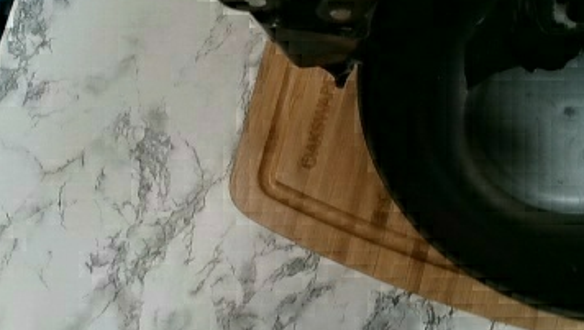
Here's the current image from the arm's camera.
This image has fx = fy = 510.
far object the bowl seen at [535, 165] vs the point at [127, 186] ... point at [127, 186]
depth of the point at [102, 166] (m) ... 0.320
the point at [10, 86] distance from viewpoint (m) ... 0.353
